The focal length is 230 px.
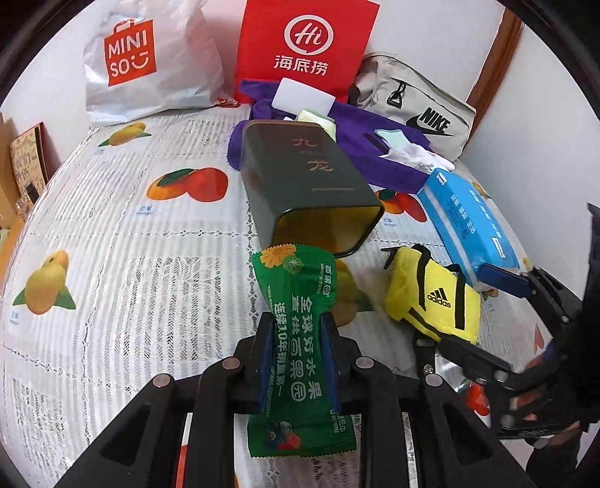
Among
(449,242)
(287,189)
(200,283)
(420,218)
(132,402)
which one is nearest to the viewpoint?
(132,402)

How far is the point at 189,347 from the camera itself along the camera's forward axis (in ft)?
0.410

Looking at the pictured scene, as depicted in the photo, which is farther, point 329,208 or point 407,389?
point 329,208

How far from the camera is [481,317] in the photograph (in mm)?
193

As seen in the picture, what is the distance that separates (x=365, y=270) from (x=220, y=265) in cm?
11.9

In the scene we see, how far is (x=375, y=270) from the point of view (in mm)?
195

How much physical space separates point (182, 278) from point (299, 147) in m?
0.129

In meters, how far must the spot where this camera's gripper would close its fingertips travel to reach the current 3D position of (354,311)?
0.057

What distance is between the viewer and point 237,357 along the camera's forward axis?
0.274 ft

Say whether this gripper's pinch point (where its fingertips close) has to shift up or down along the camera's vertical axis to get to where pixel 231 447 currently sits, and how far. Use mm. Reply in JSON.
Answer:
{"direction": "down", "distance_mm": 17}

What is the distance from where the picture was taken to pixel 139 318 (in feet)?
0.411

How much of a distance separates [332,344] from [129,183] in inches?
9.57

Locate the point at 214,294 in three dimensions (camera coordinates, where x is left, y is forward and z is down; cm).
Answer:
(5.6, 15.0, 2.3)

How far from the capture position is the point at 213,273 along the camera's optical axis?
15.8 centimetres

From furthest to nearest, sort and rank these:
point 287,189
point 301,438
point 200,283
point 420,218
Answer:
point 420,218, point 200,283, point 287,189, point 301,438

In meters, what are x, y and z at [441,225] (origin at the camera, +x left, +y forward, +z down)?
(-0.183, 0.247, -0.044)

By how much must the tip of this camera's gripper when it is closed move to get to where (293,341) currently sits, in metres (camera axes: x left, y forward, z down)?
(0.001, -0.018, 0.006)

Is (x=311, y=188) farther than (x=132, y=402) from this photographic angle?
Yes

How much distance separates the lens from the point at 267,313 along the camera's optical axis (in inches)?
4.52

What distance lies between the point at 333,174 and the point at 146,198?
171 millimetres

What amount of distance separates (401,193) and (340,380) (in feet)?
0.910

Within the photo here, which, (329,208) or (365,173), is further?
(365,173)

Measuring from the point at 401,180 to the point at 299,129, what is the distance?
163 millimetres

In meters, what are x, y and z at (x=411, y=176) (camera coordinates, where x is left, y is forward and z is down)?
(-0.152, 0.264, -0.111)

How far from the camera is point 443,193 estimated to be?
9.41 inches

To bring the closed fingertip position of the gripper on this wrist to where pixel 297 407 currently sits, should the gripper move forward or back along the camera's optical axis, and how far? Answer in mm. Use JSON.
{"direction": "back", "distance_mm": 35}

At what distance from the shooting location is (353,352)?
0.287ft
